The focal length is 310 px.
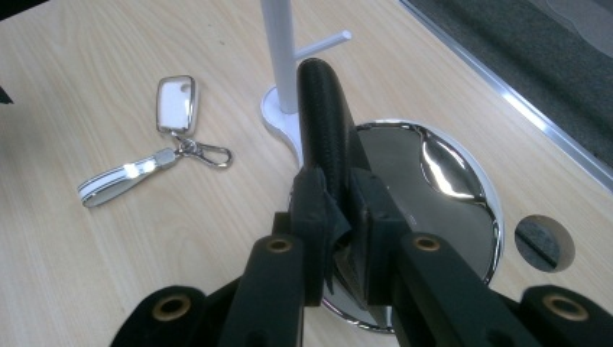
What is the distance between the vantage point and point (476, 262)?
0.168 m

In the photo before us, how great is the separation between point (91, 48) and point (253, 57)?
0.197m

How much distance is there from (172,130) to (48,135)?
0.139 meters

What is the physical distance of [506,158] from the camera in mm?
290

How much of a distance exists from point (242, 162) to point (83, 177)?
15.5 centimetres

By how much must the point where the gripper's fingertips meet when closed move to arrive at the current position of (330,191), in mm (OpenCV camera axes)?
(0, -2, -6)

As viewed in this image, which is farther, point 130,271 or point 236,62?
point 236,62

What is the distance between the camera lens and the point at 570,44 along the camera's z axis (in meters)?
1.193

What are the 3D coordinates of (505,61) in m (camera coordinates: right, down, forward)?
(0.757, -0.428, 1.177)

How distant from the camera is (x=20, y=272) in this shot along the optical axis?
0.875 ft

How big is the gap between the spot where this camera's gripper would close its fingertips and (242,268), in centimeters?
17.5

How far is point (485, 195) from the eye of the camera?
0.162m

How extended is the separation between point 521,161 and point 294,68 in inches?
8.84

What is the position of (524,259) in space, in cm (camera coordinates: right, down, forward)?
(18.2, 7.1, 25.9)

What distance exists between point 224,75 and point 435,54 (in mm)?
233

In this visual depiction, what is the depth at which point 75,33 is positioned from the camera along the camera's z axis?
37.8cm

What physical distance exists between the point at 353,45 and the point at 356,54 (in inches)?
0.52

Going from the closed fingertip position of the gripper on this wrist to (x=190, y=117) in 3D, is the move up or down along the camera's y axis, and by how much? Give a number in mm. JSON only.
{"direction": "up", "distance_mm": 64}

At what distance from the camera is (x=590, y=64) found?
1.154 metres

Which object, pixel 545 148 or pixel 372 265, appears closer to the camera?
pixel 372 265

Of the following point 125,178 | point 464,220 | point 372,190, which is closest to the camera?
point 372,190

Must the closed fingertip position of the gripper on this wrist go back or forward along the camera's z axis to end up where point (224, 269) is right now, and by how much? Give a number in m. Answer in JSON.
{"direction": "forward", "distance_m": 0.148}

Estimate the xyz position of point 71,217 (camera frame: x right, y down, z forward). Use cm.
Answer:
(-21.3, 3.9, 28.4)

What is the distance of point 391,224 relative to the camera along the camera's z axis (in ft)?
0.255

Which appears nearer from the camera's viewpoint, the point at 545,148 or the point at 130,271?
the point at 130,271

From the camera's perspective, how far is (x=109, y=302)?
0.255 m

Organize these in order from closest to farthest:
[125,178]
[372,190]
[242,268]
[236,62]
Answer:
[372,190] < [242,268] < [125,178] < [236,62]
